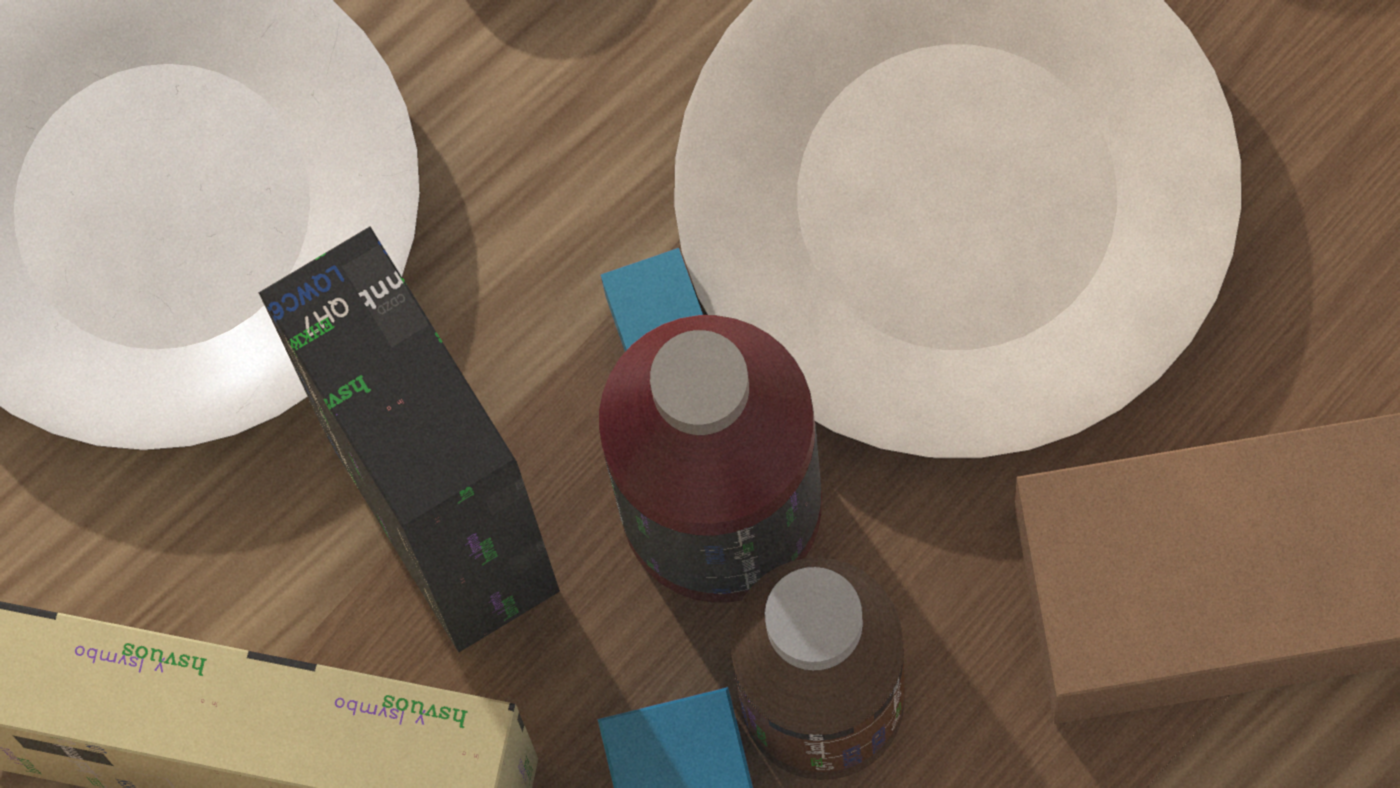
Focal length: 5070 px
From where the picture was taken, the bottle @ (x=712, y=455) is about 5.2 feet away.
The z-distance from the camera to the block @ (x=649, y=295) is 5.6 feet.
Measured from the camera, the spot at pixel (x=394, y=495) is 5.0 feet away.
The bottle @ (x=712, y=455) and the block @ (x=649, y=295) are 0.5 feet apart.
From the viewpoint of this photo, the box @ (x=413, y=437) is 5.1 feet away.
